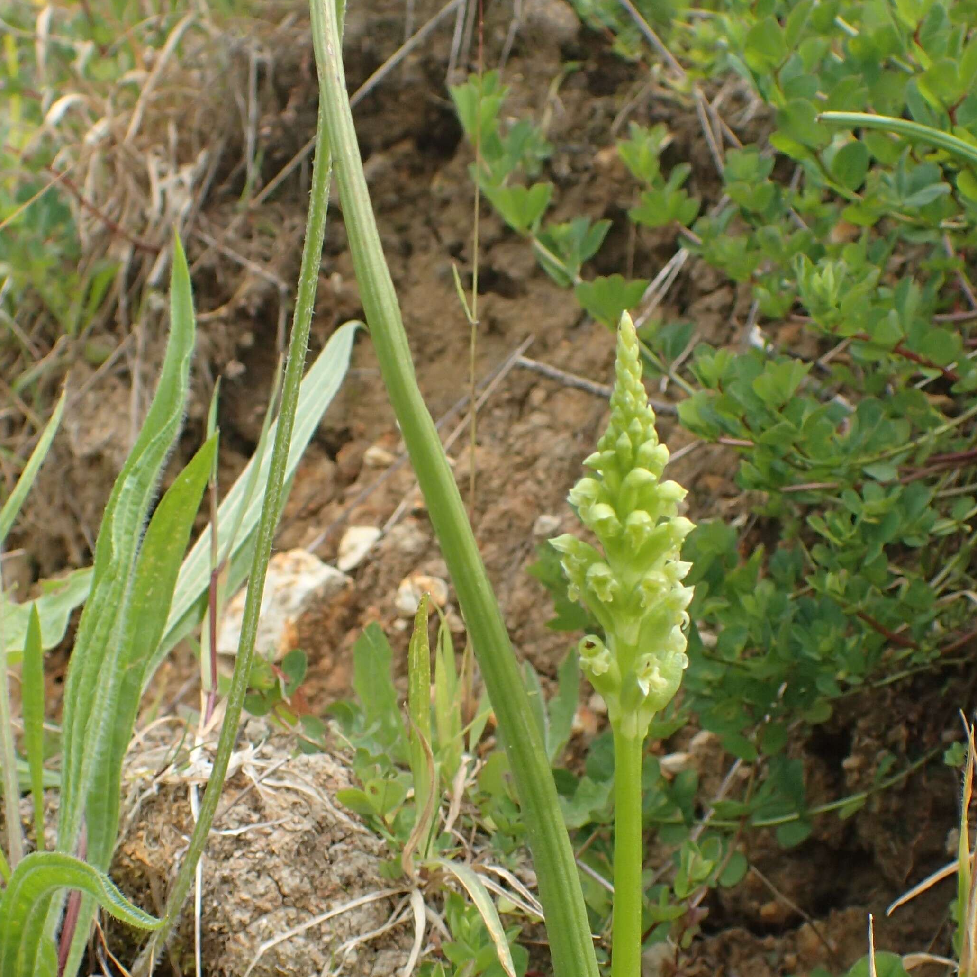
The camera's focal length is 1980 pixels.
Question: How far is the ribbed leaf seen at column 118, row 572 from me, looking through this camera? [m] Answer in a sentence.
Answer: From where the picture was taken, the ribbed leaf seen at column 118, row 572 is about 0.245 m away.

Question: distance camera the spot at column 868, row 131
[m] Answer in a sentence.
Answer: Along the camera's viewing axis, the spot at column 868, row 131 is 0.266 m out.

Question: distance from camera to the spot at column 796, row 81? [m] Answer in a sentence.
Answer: Relative to the camera, the spot at column 796, row 81 sits at a depth of 0.260 m.

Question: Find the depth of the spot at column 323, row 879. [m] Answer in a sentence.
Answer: The distance between the lens and the spot at column 323, row 879 is 0.246 m.

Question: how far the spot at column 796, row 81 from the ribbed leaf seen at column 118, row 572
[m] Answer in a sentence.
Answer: The spot at column 796, row 81 and the ribbed leaf seen at column 118, row 572 are 0.108 m apart.

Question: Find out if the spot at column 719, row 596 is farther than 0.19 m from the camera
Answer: yes

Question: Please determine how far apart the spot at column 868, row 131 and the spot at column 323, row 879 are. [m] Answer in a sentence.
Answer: The distance separating the spot at column 868, row 131 and the spot at column 323, row 879 is roughly 0.122 m.

